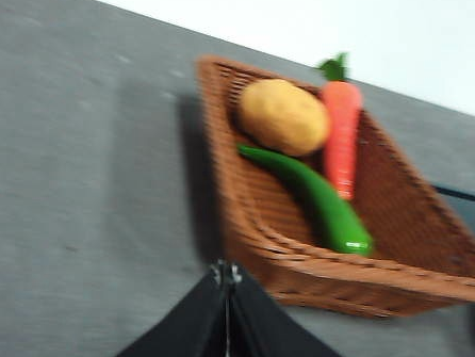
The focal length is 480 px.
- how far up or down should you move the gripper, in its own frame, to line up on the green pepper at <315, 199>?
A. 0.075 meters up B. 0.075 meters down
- B
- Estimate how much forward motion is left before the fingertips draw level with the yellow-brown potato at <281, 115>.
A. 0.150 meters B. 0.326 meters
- B
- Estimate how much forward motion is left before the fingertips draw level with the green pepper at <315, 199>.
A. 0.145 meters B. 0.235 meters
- B
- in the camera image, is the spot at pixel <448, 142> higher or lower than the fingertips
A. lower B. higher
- B
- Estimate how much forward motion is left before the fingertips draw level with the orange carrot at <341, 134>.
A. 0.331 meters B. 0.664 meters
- A
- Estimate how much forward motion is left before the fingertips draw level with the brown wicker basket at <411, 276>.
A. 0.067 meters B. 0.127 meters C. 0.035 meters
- B
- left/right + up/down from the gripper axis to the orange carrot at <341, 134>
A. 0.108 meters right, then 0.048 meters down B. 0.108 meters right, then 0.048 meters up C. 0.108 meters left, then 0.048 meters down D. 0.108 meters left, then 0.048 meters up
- A
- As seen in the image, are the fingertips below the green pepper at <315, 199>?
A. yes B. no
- A
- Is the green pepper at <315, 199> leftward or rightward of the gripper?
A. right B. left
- A
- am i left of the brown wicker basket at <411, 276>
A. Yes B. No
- A
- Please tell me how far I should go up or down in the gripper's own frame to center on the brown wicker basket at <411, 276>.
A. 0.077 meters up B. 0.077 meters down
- B
